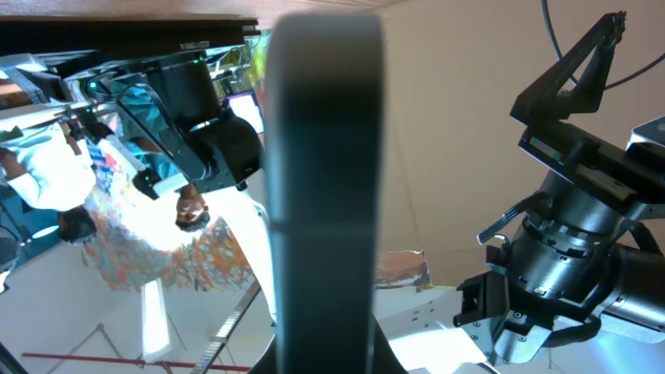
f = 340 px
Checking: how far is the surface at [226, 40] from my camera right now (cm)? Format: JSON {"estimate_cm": 37.2}
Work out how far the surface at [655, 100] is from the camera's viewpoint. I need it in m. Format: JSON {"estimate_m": 0.661}
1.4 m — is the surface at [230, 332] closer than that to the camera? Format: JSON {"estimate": false}
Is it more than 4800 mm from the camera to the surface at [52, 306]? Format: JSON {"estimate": false}
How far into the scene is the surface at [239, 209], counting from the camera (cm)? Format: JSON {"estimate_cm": 36.5}
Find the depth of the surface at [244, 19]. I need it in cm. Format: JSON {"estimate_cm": 40.8}
